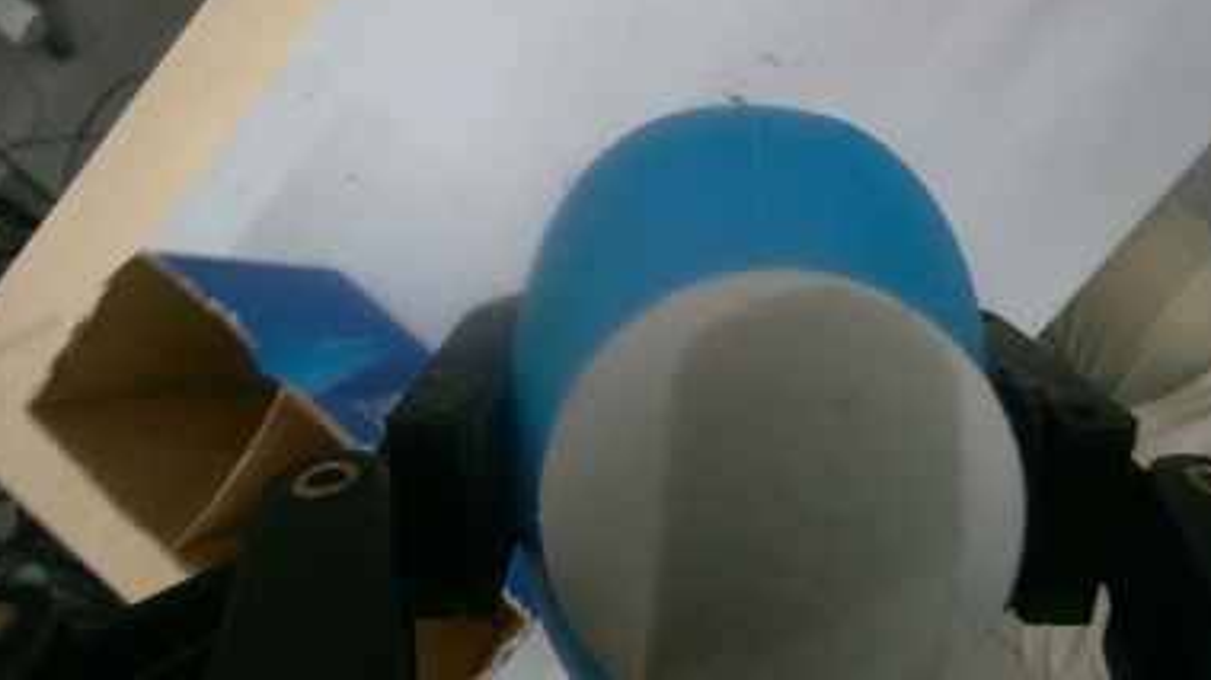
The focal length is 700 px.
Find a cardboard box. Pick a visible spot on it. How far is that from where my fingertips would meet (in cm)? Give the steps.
Where the fingertips would meet: at (718, 343), depth ≈ 11.4 cm
Cardboard box: at (199, 336), depth ≈ 38.8 cm
Ahead = object depth - fingertip depth = 38.8 - 11.4 = 27.4 cm
Right of the fingertips ≈ -26.8 cm
Down from the fingertips ≈ 1.4 cm
Total distance = √(ahead² + right² + down²) = √(27.4² + (-26.8)² + 1.4²) = 38.4 cm
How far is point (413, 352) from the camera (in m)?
0.443
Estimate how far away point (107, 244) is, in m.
0.506
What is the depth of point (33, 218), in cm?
133.6
